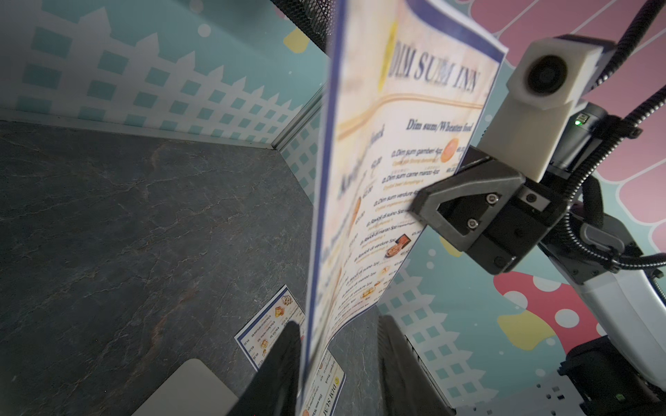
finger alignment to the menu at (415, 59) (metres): 0.025 to the right, then 0.092 up
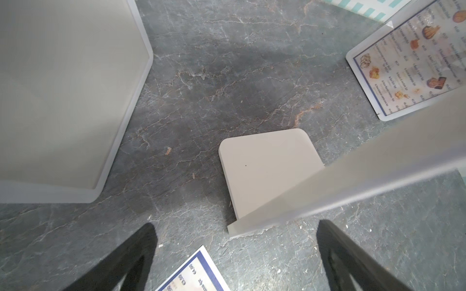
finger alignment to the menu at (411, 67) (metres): 0.336 to the right, then 0.066 up
